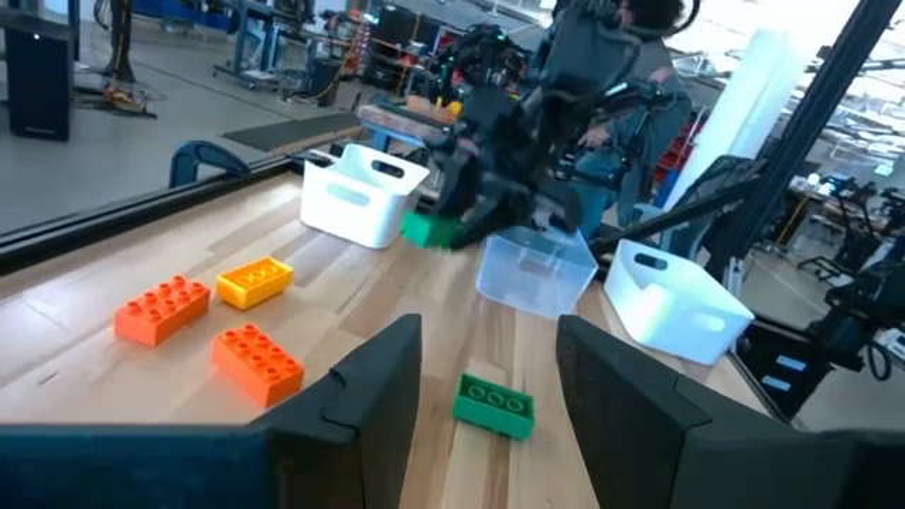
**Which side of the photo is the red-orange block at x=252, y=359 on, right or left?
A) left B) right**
A)

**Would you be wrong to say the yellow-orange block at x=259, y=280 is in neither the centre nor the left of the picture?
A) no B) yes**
B)

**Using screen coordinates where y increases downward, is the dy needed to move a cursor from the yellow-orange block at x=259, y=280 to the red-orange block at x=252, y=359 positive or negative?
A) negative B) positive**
B)

